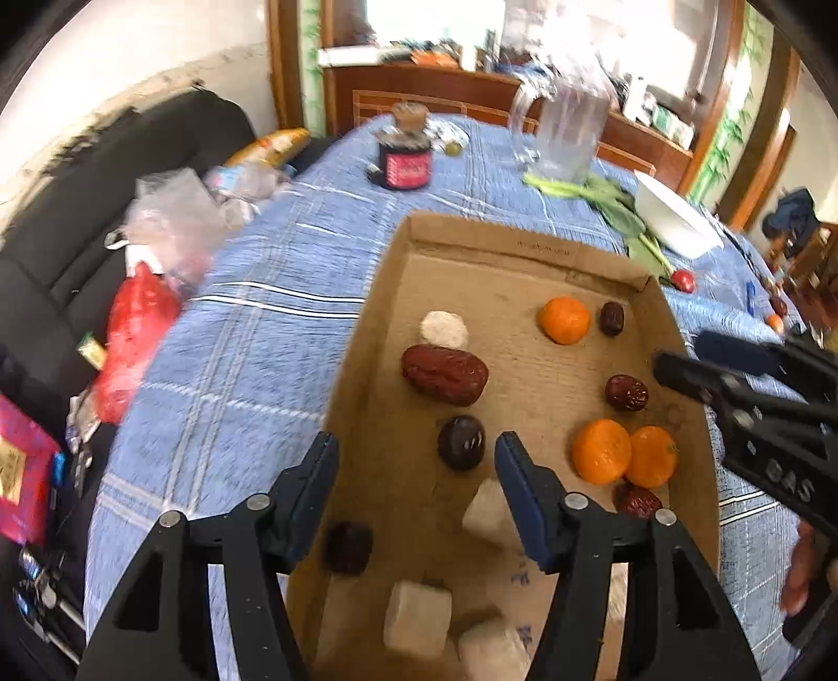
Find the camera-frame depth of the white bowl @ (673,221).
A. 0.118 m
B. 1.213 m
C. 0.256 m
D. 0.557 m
C
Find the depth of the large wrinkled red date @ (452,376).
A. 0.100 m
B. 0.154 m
B
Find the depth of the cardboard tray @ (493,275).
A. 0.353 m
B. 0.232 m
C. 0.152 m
B
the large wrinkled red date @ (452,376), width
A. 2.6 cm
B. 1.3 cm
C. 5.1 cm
A
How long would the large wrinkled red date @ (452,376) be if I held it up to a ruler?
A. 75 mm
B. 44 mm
B
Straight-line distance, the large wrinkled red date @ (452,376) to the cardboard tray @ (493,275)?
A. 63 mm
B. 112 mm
B
